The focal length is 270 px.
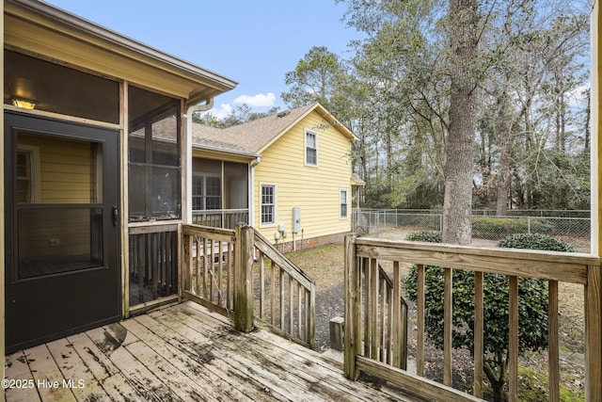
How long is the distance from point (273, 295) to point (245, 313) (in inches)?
12.9

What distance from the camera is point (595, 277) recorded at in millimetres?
1272

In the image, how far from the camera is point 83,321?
2760 mm

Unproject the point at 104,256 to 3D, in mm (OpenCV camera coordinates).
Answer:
(-2068, 585, 2889)

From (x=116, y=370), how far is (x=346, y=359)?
1.81m

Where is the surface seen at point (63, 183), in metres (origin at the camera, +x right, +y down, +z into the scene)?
(-2.47, -0.19, 2.85)

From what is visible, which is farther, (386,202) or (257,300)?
(386,202)

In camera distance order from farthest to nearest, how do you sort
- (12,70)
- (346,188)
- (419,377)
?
1. (346,188)
2. (12,70)
3. (419,377)

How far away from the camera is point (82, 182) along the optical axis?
292cm

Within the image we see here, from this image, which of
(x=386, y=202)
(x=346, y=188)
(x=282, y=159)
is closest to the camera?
(x=282, y=159)

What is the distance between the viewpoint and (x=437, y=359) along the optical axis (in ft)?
11.5

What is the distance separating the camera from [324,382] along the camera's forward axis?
2.02 m

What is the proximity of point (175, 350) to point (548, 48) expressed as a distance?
23.5 feet

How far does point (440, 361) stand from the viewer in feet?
11.4

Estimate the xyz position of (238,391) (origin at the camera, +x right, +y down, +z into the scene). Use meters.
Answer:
(-0.44, 1.33, 1.92)

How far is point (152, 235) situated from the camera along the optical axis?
3.35 meters

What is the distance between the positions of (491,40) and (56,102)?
19.9 ft

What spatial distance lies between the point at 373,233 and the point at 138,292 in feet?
39.6

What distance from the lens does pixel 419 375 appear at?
1.77 m

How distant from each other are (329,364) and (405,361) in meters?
0.89

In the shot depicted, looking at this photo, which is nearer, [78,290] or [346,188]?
[78,290]

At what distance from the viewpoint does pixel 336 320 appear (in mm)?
3143
